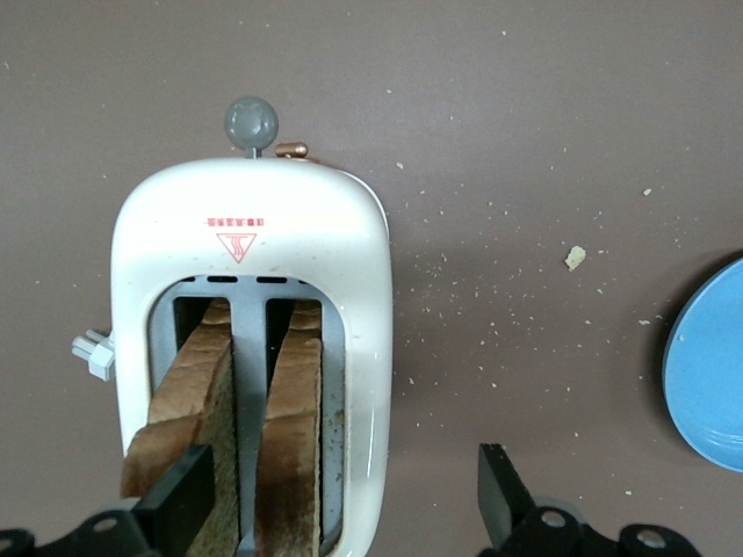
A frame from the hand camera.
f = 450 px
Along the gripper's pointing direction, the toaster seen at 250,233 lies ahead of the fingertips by 0.035 m.
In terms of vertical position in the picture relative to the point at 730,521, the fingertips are further up.
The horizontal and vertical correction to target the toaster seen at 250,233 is 0.043 m to the left and 0.081 m up.
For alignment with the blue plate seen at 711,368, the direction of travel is right.
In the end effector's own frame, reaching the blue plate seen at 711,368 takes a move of 0.293 m to the right, 0.028 m down and 0.210 m forward.
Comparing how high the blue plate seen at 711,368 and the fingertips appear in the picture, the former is higher.
